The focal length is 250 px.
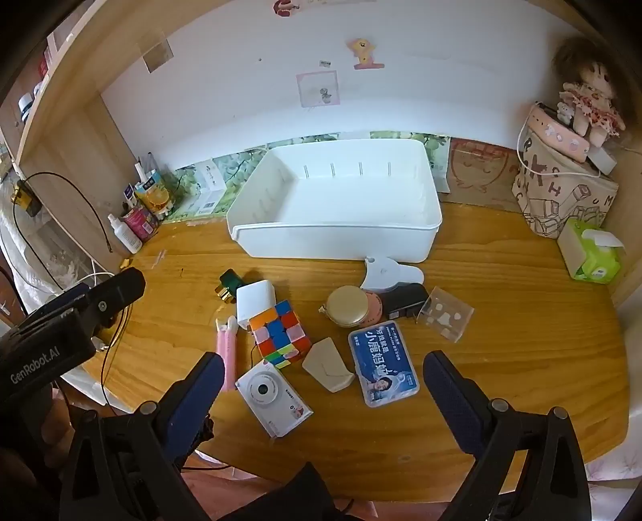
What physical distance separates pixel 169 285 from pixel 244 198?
0.230 meters

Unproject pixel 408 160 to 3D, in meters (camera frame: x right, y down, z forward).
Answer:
(0.163, -0.240, 0.424)

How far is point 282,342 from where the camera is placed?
259 mm

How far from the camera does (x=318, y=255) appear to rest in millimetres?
367

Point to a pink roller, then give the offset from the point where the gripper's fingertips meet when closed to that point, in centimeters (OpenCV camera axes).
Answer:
(227, 353), offset (-12.9, 5.5, 16.8)

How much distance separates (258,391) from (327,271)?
0.195 m

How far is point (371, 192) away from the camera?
0.448 m

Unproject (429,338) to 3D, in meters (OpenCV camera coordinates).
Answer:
(0.129, 0.068, 0.284)

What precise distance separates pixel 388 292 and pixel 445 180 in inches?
11.81

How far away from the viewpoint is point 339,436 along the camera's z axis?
9.45 inches

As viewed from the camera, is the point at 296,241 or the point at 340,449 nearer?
the point at 340,449

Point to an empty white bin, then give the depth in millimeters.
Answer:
(337, 200), 451 millimeters

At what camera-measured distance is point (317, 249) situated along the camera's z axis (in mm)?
354

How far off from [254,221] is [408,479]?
457 millimetres

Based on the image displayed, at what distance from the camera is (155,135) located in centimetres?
42.8

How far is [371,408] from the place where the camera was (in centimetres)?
25.2

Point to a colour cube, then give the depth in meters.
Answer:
(280,333), 0.266 meters

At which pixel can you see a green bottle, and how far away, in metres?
[229,283], 0.343 metres

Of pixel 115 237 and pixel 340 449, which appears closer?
pixel 340 449

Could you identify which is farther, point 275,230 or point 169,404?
point 275,230

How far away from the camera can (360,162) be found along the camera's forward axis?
0.454 m

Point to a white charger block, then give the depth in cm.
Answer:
[255,303], 32.3 cm

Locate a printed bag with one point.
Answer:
(562,192)
